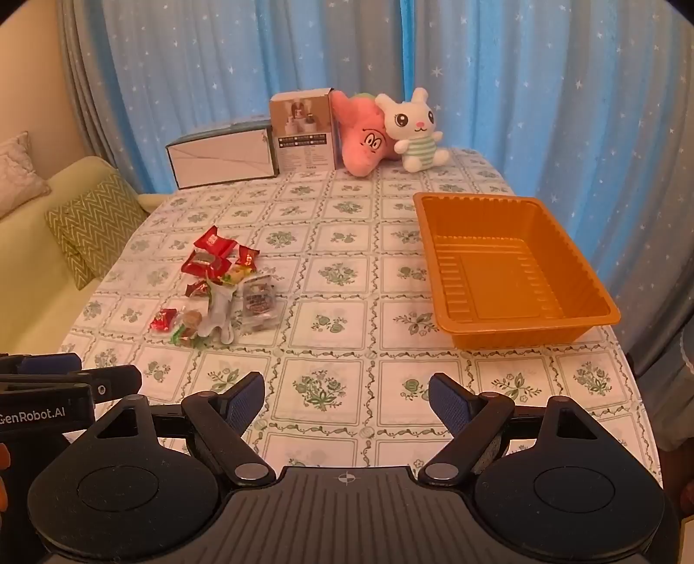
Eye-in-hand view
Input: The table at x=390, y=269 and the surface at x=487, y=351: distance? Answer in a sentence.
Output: The distance of the table at x=390, y=269 from the surface at x=487, y=351 is about 17.6 cm.
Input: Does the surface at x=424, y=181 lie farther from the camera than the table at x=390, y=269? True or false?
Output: true
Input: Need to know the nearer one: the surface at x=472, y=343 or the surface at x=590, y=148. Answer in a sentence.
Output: Looking at the surface at x=472, y=343 and the surface at x=590, y=148, the camera sits closer to the surface at x=472, y=343.
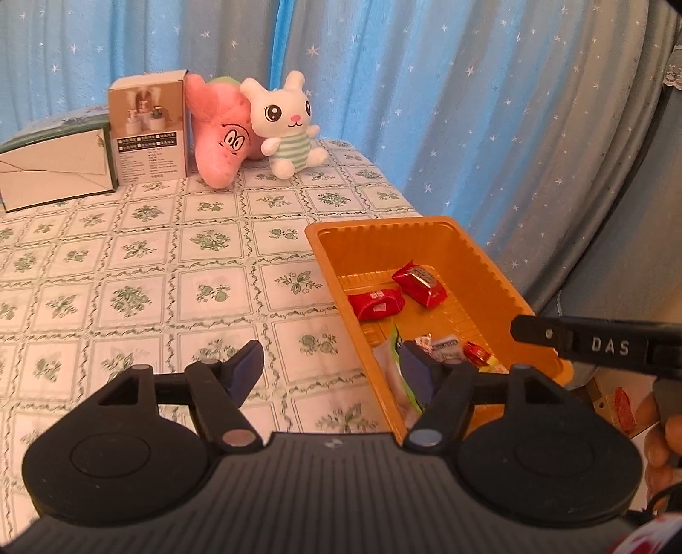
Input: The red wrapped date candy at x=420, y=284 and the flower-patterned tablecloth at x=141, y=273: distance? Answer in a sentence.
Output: The distance of the red wrapped date candy at x=420, y=284 from the flower-patterned tablecloth at x=141, y=273 is about 34.4 cm.
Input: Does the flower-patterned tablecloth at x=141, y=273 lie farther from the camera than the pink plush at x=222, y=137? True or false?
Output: false
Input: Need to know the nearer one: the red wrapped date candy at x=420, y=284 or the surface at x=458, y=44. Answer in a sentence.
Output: Looking at the red wrapped date candy at x=420, y=284 and the surface at x=458, y=44, the camera sits closer to the red wrapped date candy at x=420, y=284.
